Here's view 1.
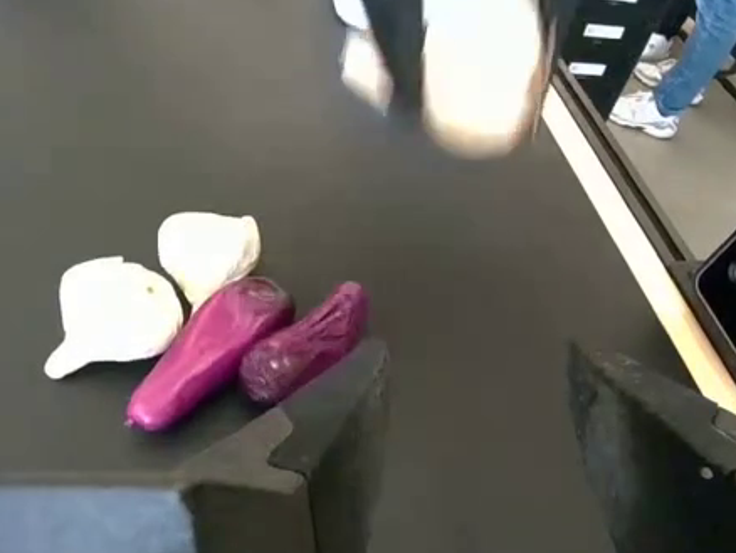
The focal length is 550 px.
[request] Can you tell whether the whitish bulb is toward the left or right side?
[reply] left
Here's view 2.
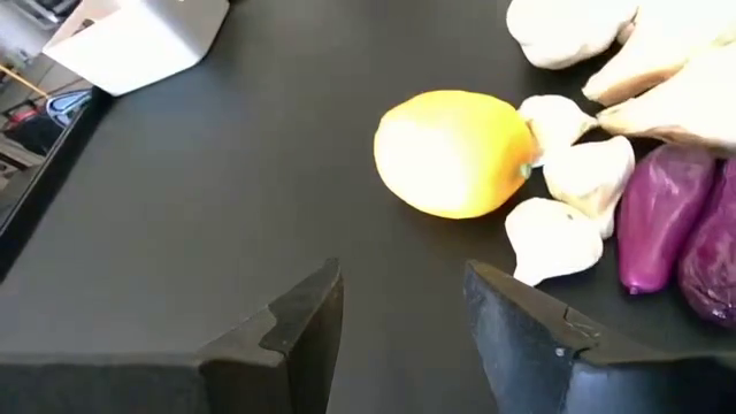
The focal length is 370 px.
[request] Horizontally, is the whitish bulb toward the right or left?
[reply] right
